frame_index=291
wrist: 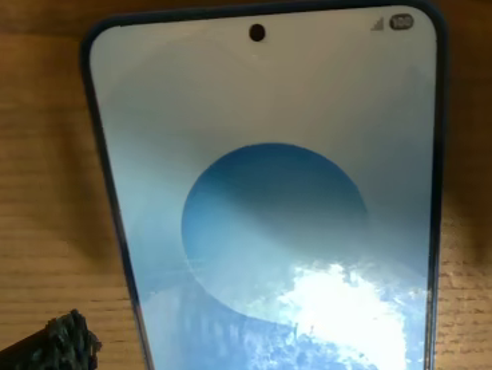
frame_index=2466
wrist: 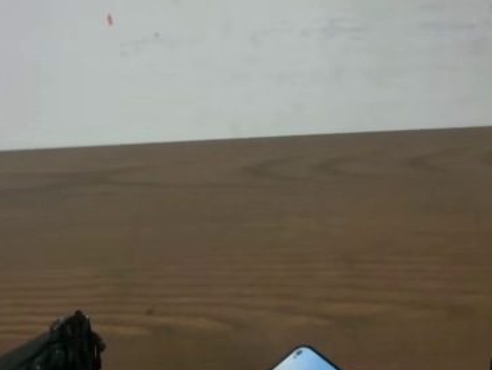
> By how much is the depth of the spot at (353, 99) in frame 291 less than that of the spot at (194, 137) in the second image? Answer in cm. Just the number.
53.3
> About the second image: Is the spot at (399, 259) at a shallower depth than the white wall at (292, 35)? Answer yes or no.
yes
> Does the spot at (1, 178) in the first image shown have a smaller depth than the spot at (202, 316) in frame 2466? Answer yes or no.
yes
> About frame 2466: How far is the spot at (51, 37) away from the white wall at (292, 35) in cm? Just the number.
29.7
